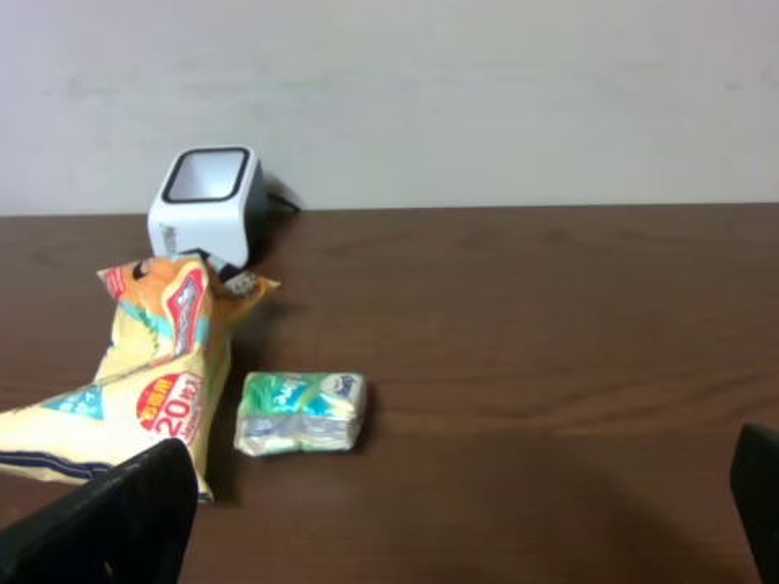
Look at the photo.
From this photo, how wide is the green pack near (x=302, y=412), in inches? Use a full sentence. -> The green pack near (x=302, y=412) measures 1.8 inches across.
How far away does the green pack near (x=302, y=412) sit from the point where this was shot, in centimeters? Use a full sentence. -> Seen from the camera, the green pack near (x=302, y=412) lies at a depth of 29.4 centimeters.
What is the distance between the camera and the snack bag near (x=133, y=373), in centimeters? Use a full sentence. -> The z-distance from the camera to the snack bag near (x=133, y=373) is 28.5 centimeters.
